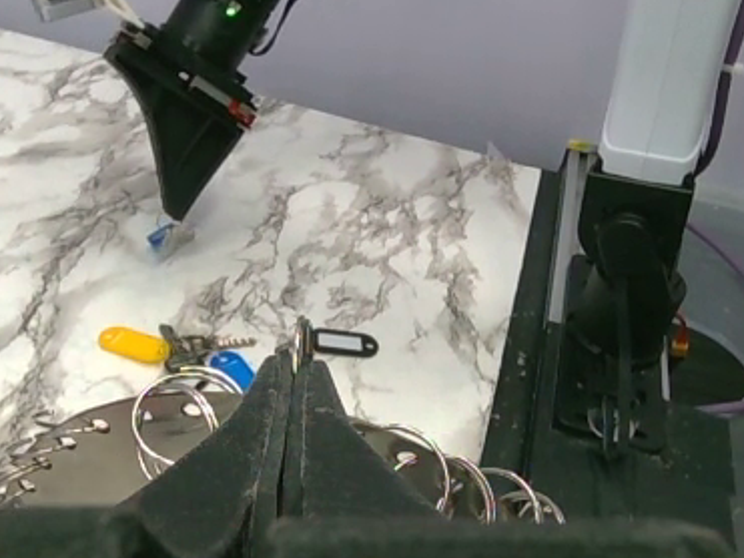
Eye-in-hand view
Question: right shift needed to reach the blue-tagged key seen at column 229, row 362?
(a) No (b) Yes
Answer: (a) No

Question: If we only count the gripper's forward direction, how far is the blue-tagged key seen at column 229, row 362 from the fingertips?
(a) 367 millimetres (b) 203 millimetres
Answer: (b) 203 millimetres

